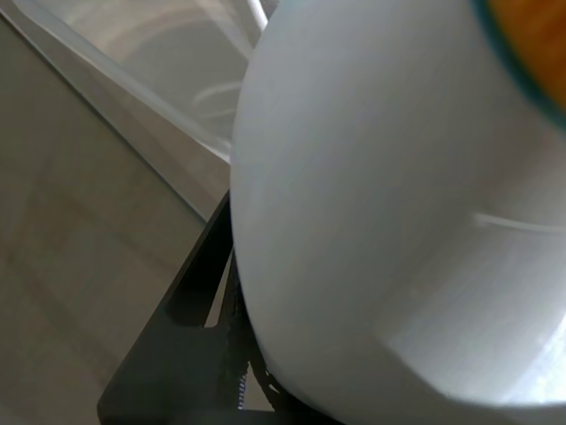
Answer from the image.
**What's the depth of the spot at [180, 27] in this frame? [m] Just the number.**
0.247

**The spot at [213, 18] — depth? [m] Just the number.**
0.236

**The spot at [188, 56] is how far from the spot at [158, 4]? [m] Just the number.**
0.029

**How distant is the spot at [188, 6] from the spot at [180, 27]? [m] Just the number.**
0.012

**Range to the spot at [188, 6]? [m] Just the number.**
0.239

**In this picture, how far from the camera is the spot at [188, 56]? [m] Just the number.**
0.254

